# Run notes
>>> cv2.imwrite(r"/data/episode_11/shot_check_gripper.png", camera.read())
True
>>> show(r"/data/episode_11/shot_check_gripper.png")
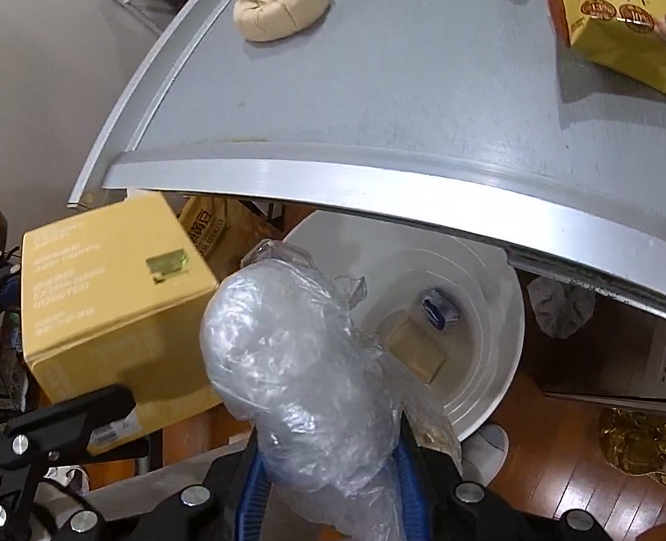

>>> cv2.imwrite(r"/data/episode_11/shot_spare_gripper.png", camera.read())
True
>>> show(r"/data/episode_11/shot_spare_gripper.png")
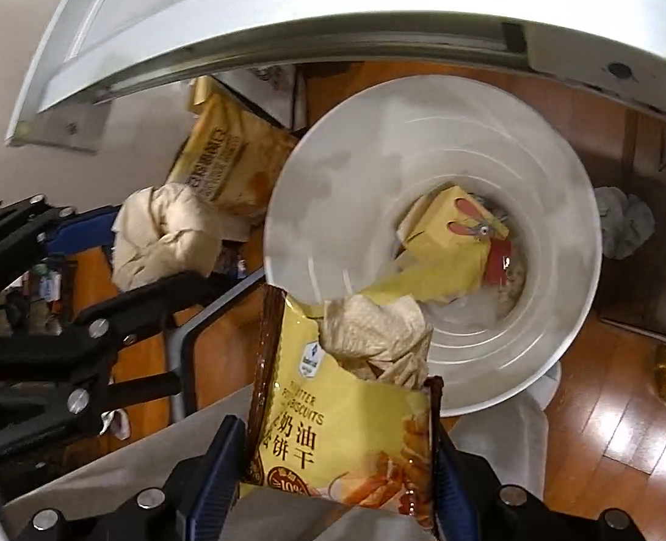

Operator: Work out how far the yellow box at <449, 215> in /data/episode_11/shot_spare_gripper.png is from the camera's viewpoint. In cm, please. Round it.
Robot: 40 centimetres.
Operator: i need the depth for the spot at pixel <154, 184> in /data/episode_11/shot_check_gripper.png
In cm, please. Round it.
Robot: 17 centimetres.
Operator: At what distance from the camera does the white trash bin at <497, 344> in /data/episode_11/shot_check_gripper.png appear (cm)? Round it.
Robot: 33 centimetres.
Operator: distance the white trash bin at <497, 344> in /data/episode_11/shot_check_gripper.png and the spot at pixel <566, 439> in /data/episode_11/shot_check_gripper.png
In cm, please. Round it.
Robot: 51 centimetres.
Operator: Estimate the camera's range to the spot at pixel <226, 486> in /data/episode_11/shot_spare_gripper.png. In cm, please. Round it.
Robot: 8 centimetres.
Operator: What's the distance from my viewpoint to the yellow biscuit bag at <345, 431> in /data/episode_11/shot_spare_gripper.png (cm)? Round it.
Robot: 8 centimetres.
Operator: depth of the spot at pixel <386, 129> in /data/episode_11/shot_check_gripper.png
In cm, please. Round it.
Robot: 13 centimetres.
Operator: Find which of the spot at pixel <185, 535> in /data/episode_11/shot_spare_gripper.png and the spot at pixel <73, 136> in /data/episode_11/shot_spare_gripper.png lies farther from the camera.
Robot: The spot at pixel <73, 136> in /data/episode_11/shot_spare_gripper.png.
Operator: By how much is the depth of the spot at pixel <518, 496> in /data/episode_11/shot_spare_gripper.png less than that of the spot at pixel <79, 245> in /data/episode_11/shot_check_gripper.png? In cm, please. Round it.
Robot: 6 centimetres.
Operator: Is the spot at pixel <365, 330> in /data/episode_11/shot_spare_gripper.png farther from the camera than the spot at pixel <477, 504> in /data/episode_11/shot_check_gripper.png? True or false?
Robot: True.
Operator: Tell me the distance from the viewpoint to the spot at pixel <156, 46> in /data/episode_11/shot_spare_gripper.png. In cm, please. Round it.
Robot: 7 centimetres.
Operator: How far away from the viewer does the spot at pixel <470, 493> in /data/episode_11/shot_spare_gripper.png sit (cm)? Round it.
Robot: 7 centimetres.
